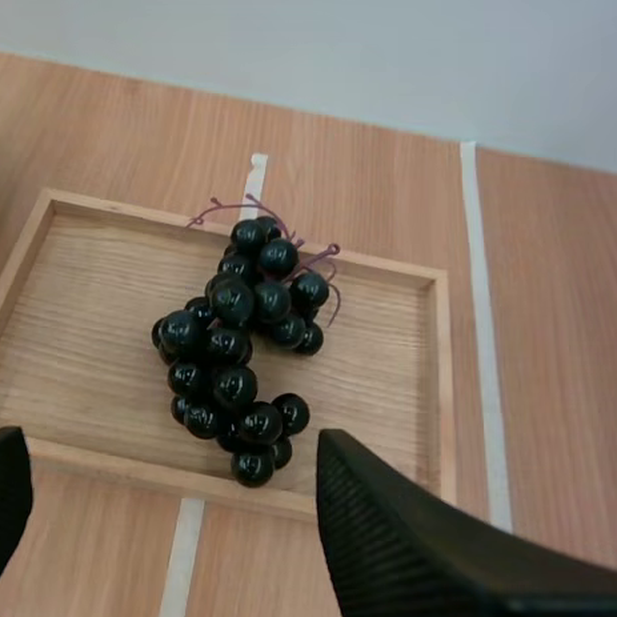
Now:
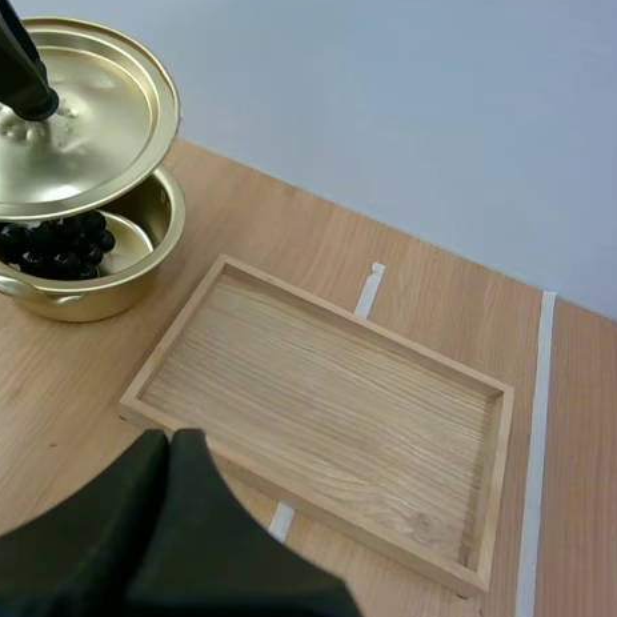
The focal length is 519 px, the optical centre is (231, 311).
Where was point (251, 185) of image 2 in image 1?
[78, 90]
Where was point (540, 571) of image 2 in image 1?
[513, 486]
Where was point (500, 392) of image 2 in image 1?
[431, 281]
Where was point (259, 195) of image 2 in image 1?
[91, 100]
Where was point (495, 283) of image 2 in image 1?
[403, 146]
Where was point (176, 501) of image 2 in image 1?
on the gripper
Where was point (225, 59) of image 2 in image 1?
out of view
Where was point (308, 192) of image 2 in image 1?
[155, 83]
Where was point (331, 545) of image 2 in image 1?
[258, 534]
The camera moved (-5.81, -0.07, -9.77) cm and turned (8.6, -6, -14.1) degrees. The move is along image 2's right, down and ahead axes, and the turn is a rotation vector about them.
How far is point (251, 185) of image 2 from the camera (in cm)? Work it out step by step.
In image 1: (78, 90)
Lens distortion: small
With the camera's turn undone = (78, 90) rotated by (-8.6, 6, 14.1) degrees = (186, 158)
Disparity in x = 186 - 251 = -65 px
Pixels from centre = 186 - 231 = -45 px
Depth = (focal length × move right - pixels from centre × move ahead) / disparity = (519 × (-5.81) - (-45) × (-9.77)) / (-65) = (-3015.39 - 439.65) / (-65) = -3455.04 / (-65) = 53.2 cm
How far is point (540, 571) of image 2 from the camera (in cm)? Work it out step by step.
In image 1: (513, 486)
Lens distortion: small
With the camera's turn undone = (513, 486) rotated by (-8.6, 6, 14.1) degrees = (543, 675)
Disparity in y = 675 - 571 = 104 px
Pixels from centre = 675 - 311 = 364 px
Depth = (focal length × move down - pixels from centre × move ahead) / disparity = (519 × (-0.07) - 364 × (-9.77)) / 104 = (-36.33 - (-3556.28)) / 104 = 3519.95 / 104 = 33.8 cm
